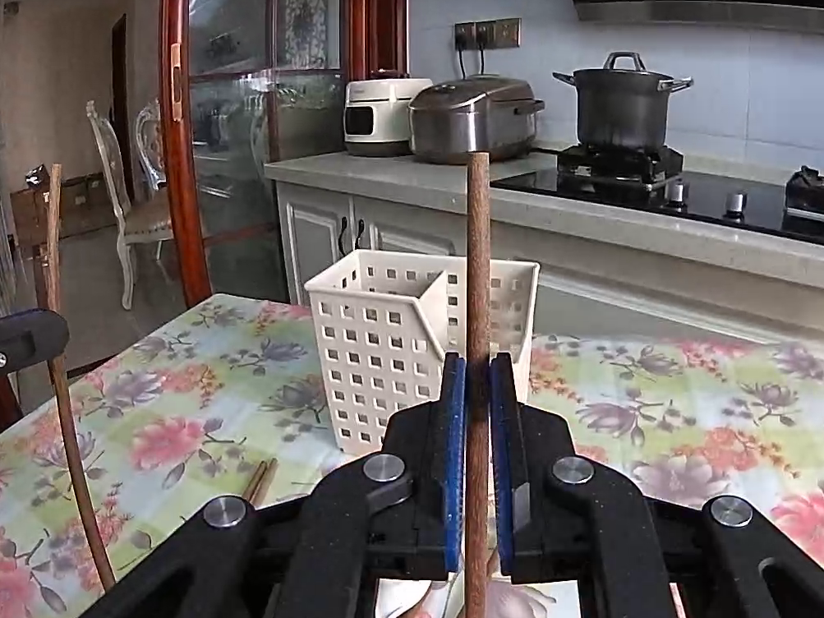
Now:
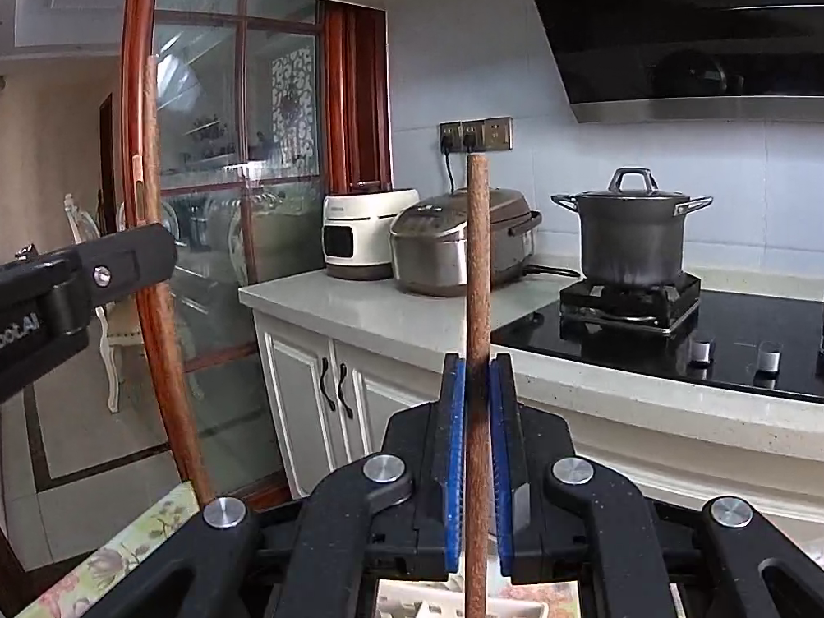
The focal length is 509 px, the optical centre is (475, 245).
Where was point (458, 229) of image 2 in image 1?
[469, 103]
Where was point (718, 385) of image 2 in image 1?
[691, 217]
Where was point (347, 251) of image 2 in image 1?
[367, 129]
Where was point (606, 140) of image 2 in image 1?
[605, 38]
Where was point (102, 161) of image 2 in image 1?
[114, 79]
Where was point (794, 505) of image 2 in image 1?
[760, 329]
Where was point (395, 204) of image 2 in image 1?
[412, 87]
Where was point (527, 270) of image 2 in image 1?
[530, 150]
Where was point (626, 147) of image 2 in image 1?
[623, 44]
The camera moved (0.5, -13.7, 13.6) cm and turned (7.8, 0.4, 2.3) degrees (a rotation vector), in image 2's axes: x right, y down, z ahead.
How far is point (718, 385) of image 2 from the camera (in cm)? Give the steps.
Match in image 1: (691, 217)
Lens distortion: too large to triangulate
Estimated depth ≈ 58.8 cm
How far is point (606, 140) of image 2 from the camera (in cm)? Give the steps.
Match in image 1: (605, 38)
Lens distortion: too large to triangulate
Estimated depth ≈ 118.7 cm
